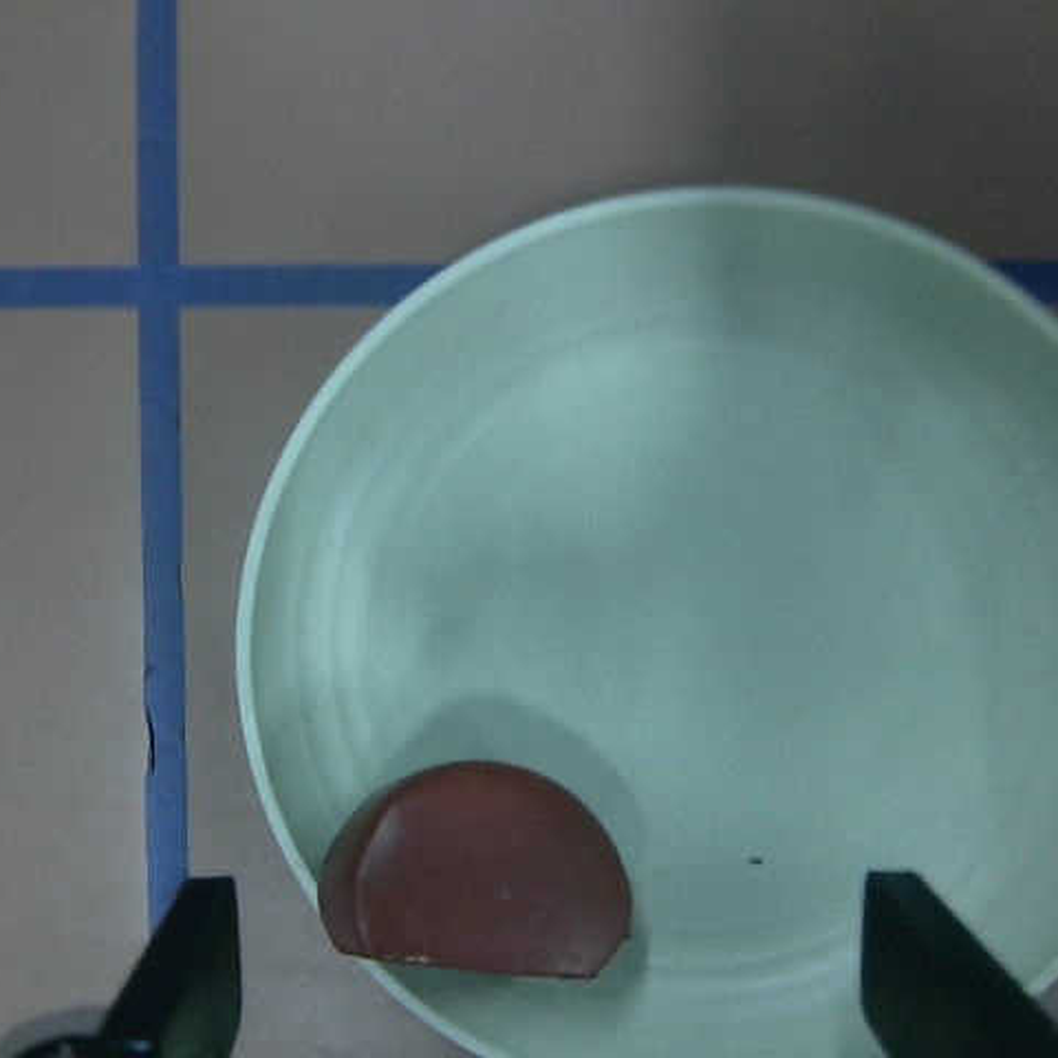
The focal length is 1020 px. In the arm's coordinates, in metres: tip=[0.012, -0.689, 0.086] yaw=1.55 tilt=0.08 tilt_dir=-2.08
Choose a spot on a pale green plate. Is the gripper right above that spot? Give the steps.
Pale green plate: pixel (719, 512)
Spot straight below the gripper: (542, 796)
Gap right in the picture ≈ 0.041 m
Gap up in the picture ≈ 0.057 m
Picture right, in the arm's axes = (cos(yaw), sin(yaw)) = (cos(1.55), sin(1.55)) = (0.021, 1.000)
Picture up, in the arm's axes = (-sin(yaw), cos(yaw)) = (-1.000, 0.021)
Move = gap right · picture right + gap up · picture up = 0.041 · (0.021, 1.000) + 0.057 · (-1.000, 0.021) = (-0.056, 0.042) m
New position = tip + move = (0.012, -0.689) + (-0.056, 0.042) = (-0.044, -0.647) m
Length of the move = √((-0.056)² + 0.042²) = 0.070 m
Lined up (within 0.02 m)? 0.070 ≥ 0.02, so no
